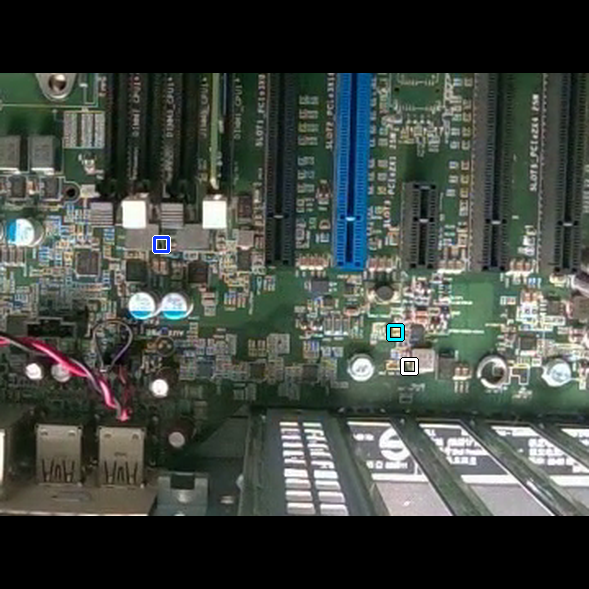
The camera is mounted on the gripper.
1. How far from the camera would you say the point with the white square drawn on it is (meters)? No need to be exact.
0.20 meters
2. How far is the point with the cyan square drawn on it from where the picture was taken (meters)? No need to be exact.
0.20 meters
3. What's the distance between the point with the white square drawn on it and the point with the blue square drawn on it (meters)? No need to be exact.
0.08 meters
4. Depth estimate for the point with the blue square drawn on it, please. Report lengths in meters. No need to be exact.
0.19 meters
